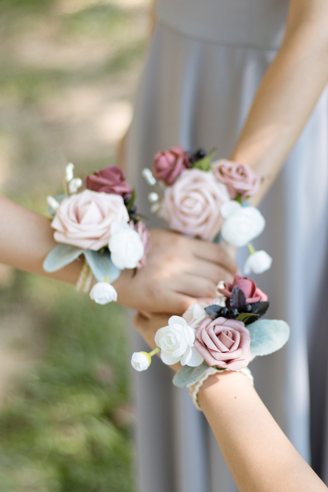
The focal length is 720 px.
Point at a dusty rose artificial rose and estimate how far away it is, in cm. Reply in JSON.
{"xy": [88, 219], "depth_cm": 69.0}
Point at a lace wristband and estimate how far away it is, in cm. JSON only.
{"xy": [205, 377], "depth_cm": 66.0}
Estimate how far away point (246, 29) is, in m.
0.867
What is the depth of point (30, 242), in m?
0.727
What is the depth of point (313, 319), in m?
0.869
